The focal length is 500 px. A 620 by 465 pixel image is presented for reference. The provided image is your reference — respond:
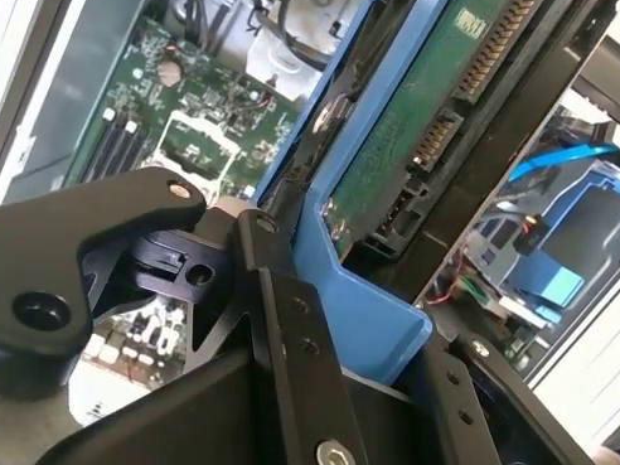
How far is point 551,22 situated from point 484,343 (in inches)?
2.98

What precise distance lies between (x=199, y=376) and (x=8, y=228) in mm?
38

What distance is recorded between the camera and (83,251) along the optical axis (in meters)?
0.081

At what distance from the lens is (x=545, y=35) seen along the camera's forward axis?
0.109 metres

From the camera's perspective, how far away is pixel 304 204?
0.146 m

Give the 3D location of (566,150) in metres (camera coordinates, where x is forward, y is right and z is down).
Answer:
(0.339, 0.174, -0.056)

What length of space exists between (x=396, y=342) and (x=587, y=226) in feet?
1.225

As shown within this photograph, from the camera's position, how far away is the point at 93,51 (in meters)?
0.361

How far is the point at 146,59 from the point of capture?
0.440m

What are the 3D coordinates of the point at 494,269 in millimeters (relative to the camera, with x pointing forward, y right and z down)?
(386, 143, 28)

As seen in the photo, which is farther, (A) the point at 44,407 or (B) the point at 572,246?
(B) the point at 572,246

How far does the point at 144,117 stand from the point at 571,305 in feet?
1.284

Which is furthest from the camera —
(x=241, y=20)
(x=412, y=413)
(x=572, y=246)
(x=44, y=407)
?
(x=241, y=20)

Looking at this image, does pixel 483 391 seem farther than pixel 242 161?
No

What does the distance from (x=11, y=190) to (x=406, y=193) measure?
325 mm

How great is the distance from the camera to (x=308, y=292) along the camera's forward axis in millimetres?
98

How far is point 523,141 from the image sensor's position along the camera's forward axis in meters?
0.113

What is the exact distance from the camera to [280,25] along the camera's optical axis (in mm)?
343

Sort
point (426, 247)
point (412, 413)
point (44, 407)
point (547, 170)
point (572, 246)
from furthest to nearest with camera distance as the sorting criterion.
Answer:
1. point (572, 246)
2. point (547, 170)
3. point (426, 247)
4. point (412, 413)
5. point (44, 407)

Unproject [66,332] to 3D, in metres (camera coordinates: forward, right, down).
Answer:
(0.066, -0.032, 0.013)

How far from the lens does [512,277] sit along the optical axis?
40.8cm

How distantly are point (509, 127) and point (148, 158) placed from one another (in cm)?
39.8
